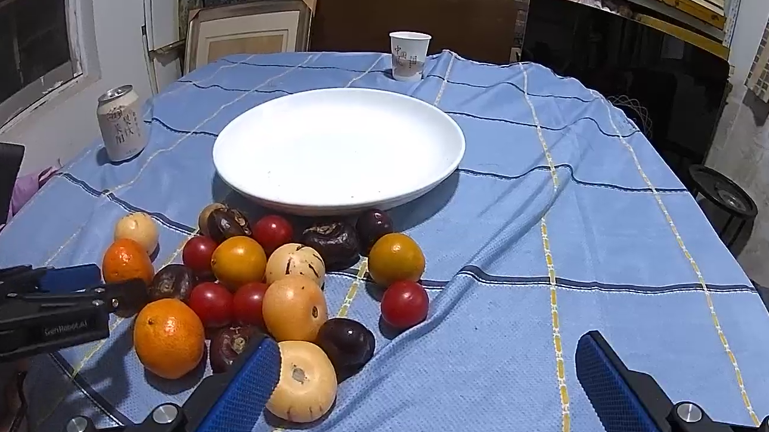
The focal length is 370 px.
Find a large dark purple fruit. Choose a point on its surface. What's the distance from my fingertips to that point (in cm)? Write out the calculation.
Where the fingertips would meet: at (433, 334), depth ≈ 12.9 cm
Large dark purple fruit: at (346, 341), depth ≈ 18.4 cm
Forward = object depth - fingertip depth = 18.4 - 12.9 = 5.5 cm
Right of the fingertips ≈ -4.5 cm
Down from the fingertips ≈ 2.1 cm
Distance = √(forward² + right² + down²) = √(5.5² + (-4.5)² + 2.1²) = 7.4 cm
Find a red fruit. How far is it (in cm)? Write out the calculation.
Location: (406, 298)
Edges: (405, 280), (405, 329)
Size in the image = 329 - 280 = 49 px
Real size ≈ 3.0 cm
Depth = focal length · real size / size in the image = 370 · 3.0 / 49 = 22.7 cm
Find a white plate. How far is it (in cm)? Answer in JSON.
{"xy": [343, 150], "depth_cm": 38.1}
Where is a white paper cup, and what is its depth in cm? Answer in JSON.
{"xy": [409, 45], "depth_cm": 57.0}
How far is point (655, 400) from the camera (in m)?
0.068
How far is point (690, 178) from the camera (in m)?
1.183
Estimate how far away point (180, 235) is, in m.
0.266
